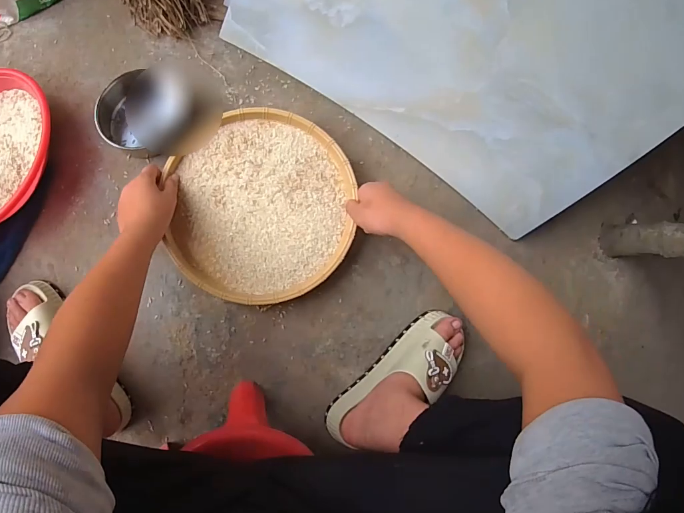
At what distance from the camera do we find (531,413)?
0.256 m

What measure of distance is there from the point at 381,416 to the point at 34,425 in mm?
417

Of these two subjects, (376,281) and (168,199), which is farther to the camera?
(376,281)

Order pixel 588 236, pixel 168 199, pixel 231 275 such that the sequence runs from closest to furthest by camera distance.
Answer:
pixel 168 199
pixel 231 275
pixel 588 236

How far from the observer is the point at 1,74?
0.410 meters

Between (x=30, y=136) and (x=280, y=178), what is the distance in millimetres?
373

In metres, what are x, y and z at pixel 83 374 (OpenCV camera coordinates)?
(-0.182, 0.082, 0.241)

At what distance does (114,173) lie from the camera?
0.526m

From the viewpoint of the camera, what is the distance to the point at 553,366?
0.252m

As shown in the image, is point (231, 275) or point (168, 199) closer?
point (168, 199)

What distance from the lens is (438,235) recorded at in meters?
0.395

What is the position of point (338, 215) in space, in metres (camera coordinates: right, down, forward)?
(-0.004, -0.057, 0.568)

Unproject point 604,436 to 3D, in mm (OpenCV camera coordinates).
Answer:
(157, 93, 184)

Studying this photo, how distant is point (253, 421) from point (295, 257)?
224 mm

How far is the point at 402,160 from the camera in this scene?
0.633 meters

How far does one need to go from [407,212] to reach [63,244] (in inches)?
18.64

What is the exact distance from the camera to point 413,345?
1.902ft

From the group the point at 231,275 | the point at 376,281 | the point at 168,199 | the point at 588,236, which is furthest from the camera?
the point at 588,236

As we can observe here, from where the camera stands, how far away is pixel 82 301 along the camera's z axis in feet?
0.917

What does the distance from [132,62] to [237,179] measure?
0.889 feet

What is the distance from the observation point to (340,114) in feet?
2.024

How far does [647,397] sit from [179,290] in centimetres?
113.9
